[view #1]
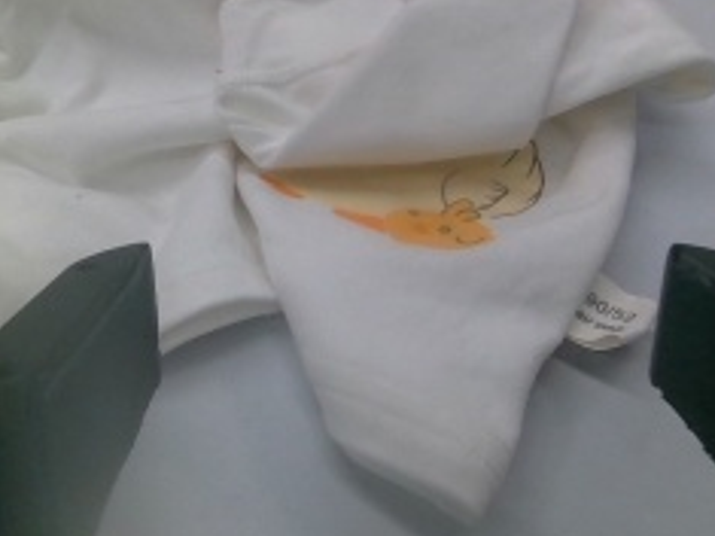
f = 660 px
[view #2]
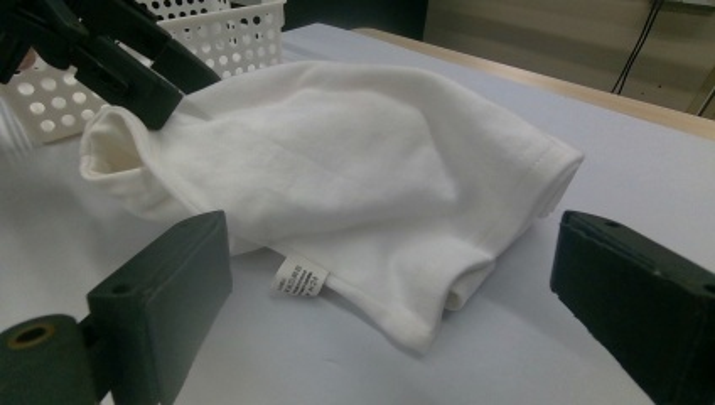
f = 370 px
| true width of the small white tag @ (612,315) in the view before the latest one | 0.7 inches |
